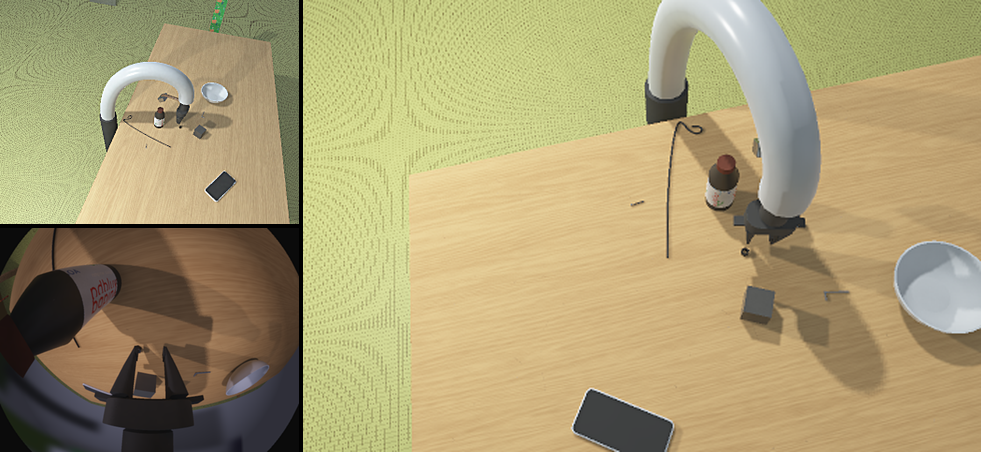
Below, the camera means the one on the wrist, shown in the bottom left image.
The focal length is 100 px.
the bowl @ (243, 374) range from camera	14.7 centimeters
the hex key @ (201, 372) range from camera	20.3 centimeters
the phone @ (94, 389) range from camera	33.5 centimeters
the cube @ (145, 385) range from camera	19.5 centimeters
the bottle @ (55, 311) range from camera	3.0 centimeters
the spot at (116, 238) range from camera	6.6 centimeters
